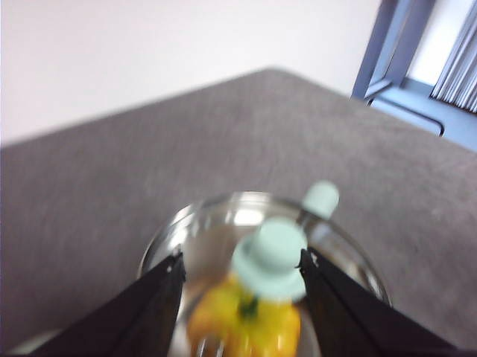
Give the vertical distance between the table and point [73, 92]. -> 5.2 cm
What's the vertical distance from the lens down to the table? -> 32.6 cm
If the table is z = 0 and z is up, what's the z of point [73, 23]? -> 15.5 cm
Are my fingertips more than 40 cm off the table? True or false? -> False
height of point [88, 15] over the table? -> 16.3 cm
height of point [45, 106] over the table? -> 3.8 cm
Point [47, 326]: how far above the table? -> 0.0 cm
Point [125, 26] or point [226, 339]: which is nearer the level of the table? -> Point [226, 339]
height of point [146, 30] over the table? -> 13.0 cm
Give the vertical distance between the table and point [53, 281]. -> 0.0 cm
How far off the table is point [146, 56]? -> 8.6 cm
